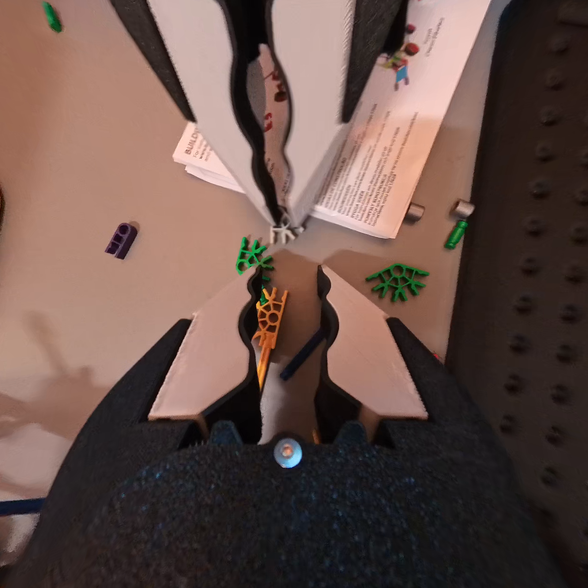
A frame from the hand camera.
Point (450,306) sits 0.155 m from the camera.
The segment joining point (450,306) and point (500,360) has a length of 0.038 m.
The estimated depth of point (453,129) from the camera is 0.161 m.
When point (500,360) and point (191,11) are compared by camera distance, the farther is point (500,360).
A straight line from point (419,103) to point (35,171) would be 0.255 m long.
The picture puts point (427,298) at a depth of 0.156 m.
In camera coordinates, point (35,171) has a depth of 0.171 m.
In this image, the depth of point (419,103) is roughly 0.142 m.
